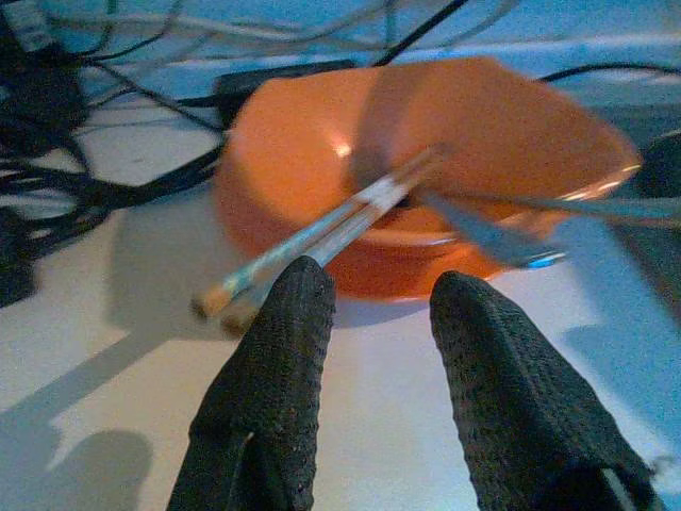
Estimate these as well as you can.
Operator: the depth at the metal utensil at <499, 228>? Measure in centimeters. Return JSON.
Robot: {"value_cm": 14.8}
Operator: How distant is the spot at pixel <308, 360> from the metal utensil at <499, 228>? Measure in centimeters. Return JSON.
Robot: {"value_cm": 10.1}
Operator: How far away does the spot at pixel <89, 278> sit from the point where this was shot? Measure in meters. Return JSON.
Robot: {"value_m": 0.244}
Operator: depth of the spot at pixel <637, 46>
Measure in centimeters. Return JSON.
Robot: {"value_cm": 38.2}
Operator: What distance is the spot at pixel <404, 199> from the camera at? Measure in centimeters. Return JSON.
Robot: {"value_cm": 24.1}
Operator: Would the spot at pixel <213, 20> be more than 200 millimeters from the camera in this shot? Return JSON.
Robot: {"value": true}
